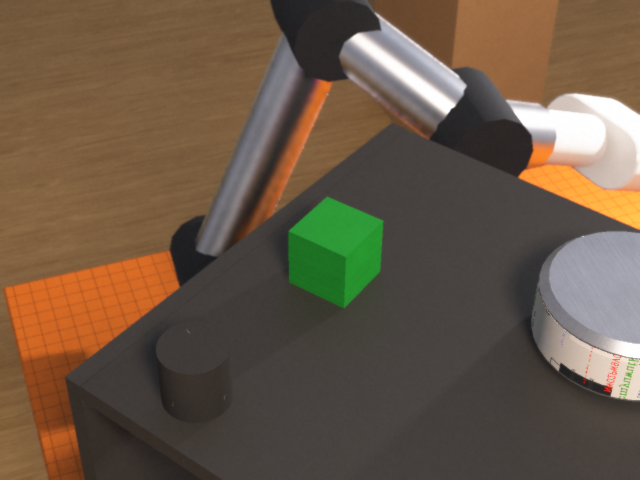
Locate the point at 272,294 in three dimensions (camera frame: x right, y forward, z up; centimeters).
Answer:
(-2.3, 55.6, -2.7)

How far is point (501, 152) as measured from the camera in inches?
32.81

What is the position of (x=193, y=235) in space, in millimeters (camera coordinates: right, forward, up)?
(-110, 985, 4)

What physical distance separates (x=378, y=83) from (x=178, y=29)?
2.510 meters

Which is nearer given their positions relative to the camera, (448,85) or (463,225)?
(463,225)

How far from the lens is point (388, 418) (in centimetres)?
49.6

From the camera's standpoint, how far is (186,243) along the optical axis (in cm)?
98.3

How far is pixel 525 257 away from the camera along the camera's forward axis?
1.903 ft

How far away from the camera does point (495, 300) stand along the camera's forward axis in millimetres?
555

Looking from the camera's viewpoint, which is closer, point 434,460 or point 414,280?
point 434,460

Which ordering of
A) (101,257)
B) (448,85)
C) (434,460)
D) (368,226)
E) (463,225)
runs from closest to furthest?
(434,460)
(368,226)
(463,225)
(448,85)
(101,257)

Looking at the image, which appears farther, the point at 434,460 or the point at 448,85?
the point at 448,85

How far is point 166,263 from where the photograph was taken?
1.179 m

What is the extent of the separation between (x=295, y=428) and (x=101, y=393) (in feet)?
0.293

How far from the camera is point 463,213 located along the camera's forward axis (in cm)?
60.7

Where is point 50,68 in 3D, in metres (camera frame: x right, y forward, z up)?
(-0.738, 3.093, 0.470)

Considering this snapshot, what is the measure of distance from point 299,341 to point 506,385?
0.098 metres

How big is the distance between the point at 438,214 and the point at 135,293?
0.597 meters

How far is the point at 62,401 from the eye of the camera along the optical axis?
1.032 m

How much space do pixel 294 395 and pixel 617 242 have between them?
0.557 feet

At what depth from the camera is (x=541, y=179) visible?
1300 mm

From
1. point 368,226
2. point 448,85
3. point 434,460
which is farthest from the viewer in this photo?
point 448,85

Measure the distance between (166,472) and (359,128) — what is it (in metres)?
2.330
